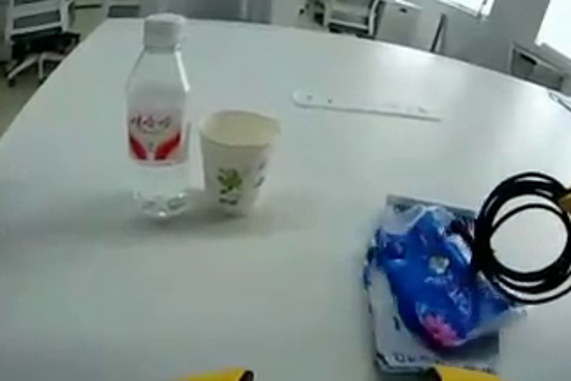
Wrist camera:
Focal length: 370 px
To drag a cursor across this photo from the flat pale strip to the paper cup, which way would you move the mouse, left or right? Left.
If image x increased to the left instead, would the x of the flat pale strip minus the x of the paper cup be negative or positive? Negative.
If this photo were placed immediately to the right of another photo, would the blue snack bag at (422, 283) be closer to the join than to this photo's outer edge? No.
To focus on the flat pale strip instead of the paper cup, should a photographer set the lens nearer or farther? Farther.
